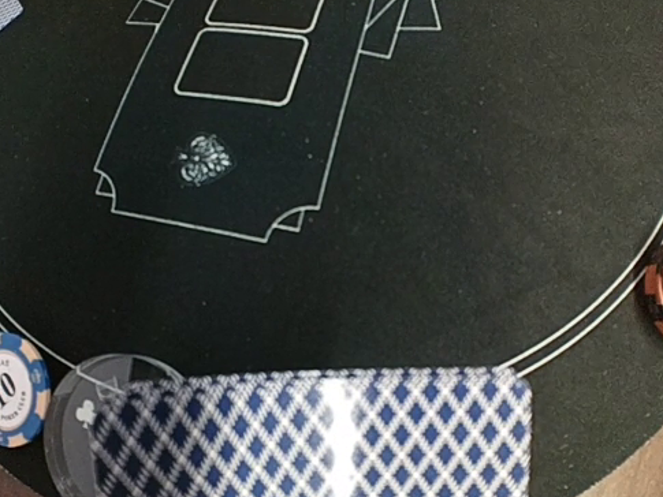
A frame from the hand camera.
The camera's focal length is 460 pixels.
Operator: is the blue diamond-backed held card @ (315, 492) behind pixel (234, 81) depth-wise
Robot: no
